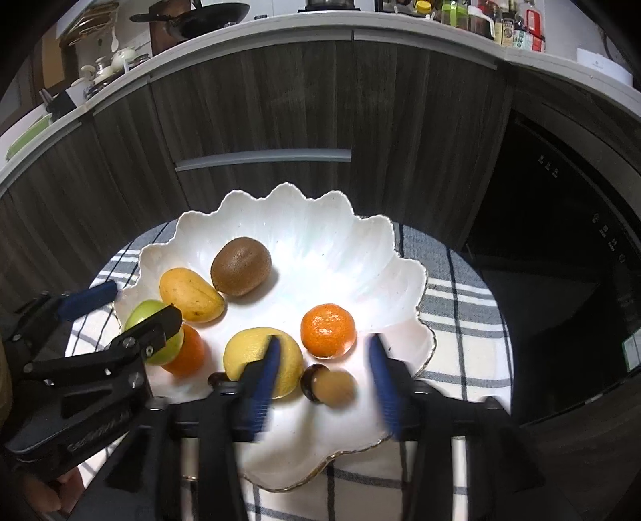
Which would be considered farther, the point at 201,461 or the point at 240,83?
the point at 240,83

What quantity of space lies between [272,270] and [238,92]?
54.7cm

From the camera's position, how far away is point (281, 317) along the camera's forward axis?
0.775 ft

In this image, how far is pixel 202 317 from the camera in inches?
8.45

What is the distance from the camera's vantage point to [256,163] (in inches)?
25.86

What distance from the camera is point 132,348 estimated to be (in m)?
0.083

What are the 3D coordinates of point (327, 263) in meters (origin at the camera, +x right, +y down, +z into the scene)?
(0.004, -0.013, 0.260)

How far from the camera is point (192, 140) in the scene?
1.971ft

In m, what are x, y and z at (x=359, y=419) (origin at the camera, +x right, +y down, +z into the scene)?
(0.024, 0.096, 0.146)

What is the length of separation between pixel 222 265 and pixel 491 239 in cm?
66.9

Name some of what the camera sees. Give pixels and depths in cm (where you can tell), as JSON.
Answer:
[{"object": "lemon", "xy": [257, 356]}, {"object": "dark cherry", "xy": [308, 381], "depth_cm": 17.1}, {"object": "small brown fruit", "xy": [334, 388], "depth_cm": 15.9}, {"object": "kiwi", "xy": [240, 267], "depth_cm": 22.0}, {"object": "tangerine", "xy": [327, 330], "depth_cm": 18.8}, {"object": "mango", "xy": [190, 295], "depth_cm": 21.2}]

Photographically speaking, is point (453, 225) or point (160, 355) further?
point (453, 225)

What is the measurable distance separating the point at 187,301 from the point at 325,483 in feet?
0.662

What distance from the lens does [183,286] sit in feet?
0.699

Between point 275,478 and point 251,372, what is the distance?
0.079 meters

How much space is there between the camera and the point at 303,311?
240 millimetres

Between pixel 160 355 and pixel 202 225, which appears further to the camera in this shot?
pixel 202 225

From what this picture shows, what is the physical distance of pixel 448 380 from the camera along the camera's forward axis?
0.631 feet
